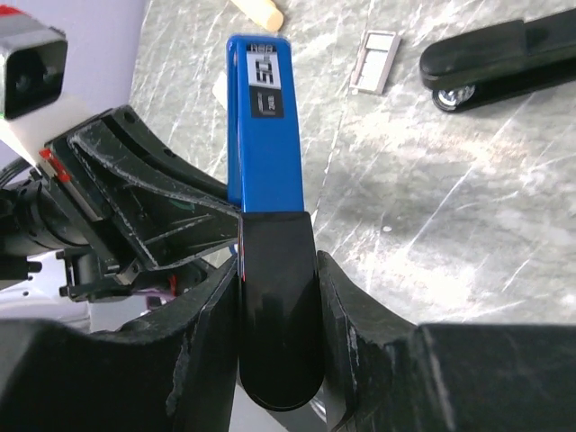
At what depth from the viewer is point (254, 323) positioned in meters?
0.114

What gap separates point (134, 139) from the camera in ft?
0.724

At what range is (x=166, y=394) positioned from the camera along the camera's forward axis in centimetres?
6.1

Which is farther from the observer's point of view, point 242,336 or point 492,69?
point 492,69

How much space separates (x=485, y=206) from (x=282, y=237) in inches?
8.55

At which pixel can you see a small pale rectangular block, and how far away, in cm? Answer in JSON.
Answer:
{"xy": [378, 61], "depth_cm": 33.9}

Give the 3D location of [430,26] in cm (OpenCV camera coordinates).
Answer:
(12.1, -16.6, 31.1)

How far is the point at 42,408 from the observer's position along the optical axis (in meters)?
0.036

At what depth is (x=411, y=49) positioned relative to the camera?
0.321 m

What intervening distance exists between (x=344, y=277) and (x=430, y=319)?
23.0 cm

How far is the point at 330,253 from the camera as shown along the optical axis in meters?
0.373

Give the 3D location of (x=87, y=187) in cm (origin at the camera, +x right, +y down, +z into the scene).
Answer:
(-11.8, -1.5, 20.1)

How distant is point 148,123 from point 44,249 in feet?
1.416

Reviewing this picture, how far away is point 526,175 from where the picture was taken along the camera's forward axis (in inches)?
10.28

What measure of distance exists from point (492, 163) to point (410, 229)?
85 mm

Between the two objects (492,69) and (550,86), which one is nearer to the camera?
(492,69)

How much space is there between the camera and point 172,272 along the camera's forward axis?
0.547 m

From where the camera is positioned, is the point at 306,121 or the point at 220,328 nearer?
the point at 220,328
